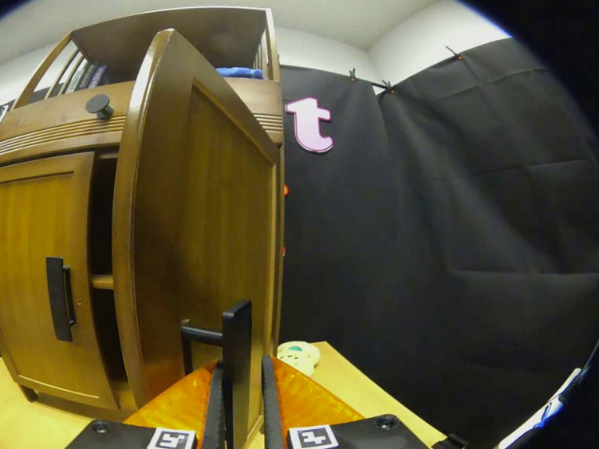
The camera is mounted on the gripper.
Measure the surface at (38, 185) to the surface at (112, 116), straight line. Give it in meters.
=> about 0.175 metres
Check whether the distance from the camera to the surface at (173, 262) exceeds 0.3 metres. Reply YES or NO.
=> NO
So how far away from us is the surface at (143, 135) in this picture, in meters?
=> about 0.108 metres
